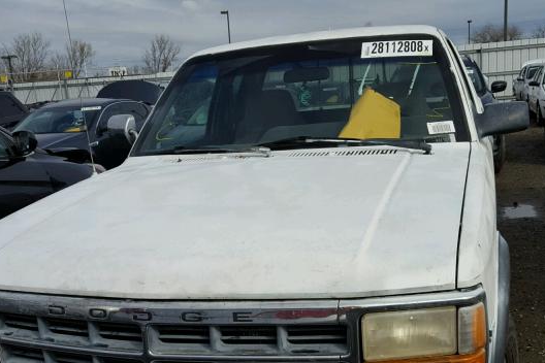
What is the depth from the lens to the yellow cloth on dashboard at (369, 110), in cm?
327.8
